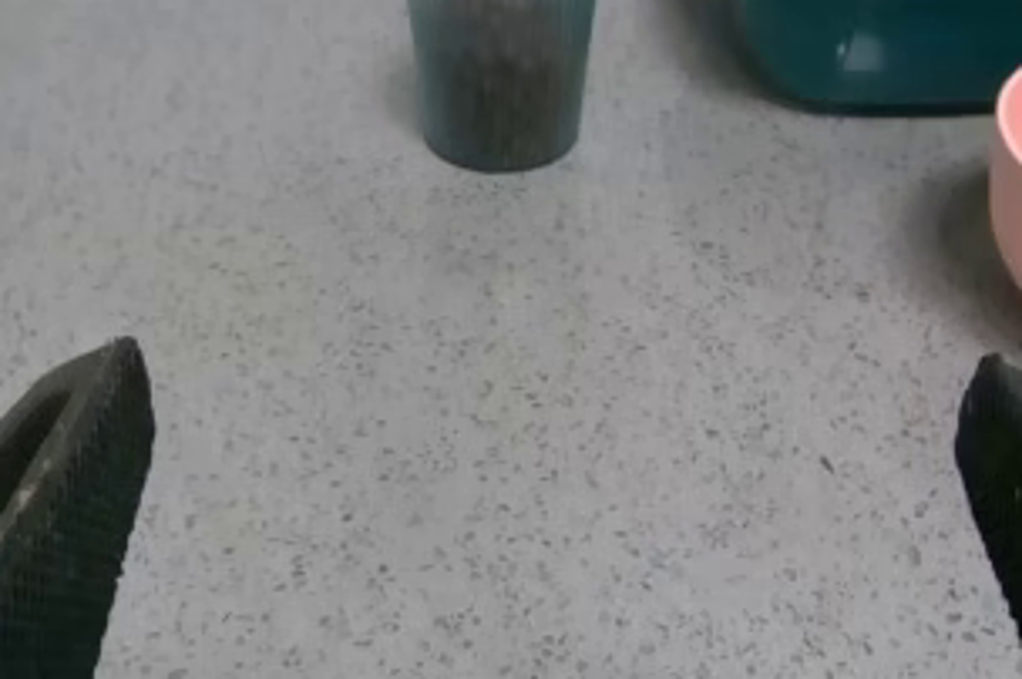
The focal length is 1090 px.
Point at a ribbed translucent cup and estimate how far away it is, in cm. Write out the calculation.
Pixel: (502, 78)
Opposite edges: (411, 13), (593, 13)
Span in the image = 593 − 411 = 182 px
Real span ≈ 7.5 cm
Distance = focal length × real span ÷ span in the image = 1090 × 7.5 ÷ 182 = 44.9 cm
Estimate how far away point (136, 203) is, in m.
0.47
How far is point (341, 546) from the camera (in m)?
0.34
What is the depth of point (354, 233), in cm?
45.2
